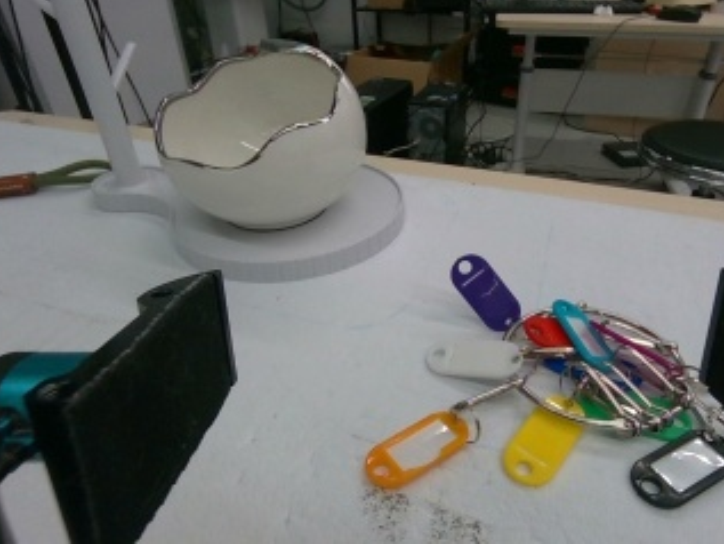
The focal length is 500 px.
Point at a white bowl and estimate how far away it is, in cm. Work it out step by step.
Position in the image: (286, 152)
Endpoints: (161, 159), (364, 125)
Span in pixels = sqrt((364 - 161)**2 + (159 - 125)**2) = 206 px
Real span ~ 12.4 cm
Distance = focal length * real span / span in pixels = 500 * 12.4 / 206 = 30.1 cm
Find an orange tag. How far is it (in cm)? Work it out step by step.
Position in the image: (425, 444)
Endpoints: (369, 477), (464, 423)
Span in pixels = sqrt((464 - 369)**2 + (477 - 423)**2) = 109 px
Real span ~ 4.6 cm
Distance = focal length * real span / span in pixels = 500 * 4.6 / 109 = 21.1 cm
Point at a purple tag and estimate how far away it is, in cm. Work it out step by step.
Position in the image: (478, 284)
Endpoints: (471, 302), (499, 280)
Span in pixels = sqrt((499 - 471)**2 + (302 - 280)**2) = 36 px
Real span ~ 1.9 cm
Distance = focal length * real span / span in pixels = 500 * 1.9 / 36 = 26.4 cm
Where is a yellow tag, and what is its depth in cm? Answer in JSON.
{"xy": [546, 437], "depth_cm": 20.9}
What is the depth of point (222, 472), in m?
0.200
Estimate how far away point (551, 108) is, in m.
1.778
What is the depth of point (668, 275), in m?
0.313
